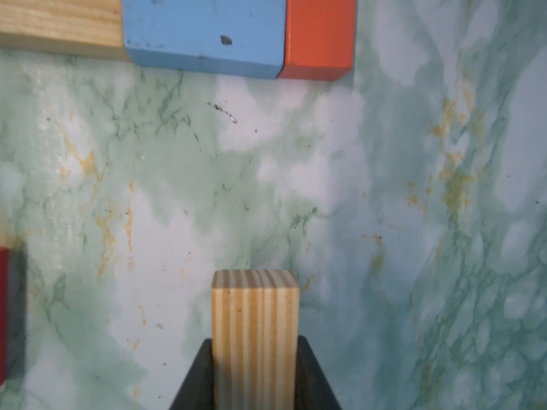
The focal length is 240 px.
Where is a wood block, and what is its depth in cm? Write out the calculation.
Location: (320, 22)
Endpoints: (285, 37), (353, 41)
Size in pixels = √((353 − 285)² + (41 − 37)²) = 68 px
Real size ≈ 2.9 cm
Depth = focal length × real size ÷ size in pixels = 240 × 2.9 ÷ 68 = 10.2 cm
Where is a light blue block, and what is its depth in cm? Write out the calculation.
Location: (177, 34)
Endpoints: (124, 39), (284, 39)
Size in pixels = 284 − 124 = 160 px
Real size ≈ 6.0 cm
Depth = focal length × real size ÷ size in pixels = 240 × 6.0 ÷ 160 = 9.0 cm
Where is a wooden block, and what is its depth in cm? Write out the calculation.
Location: (255, 296)
Endpoints: (212, 353), (296, 353)
Size in pixels = 296 − 212 = 84 px
Real size ≈ 2.8 cm
Depth = focal length × real size ÷ size in pixels = 240 × 2.8 ÷ 84 = 8.0 cm
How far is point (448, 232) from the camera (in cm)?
14.4
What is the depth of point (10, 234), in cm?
10.3
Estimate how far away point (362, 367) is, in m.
0.148
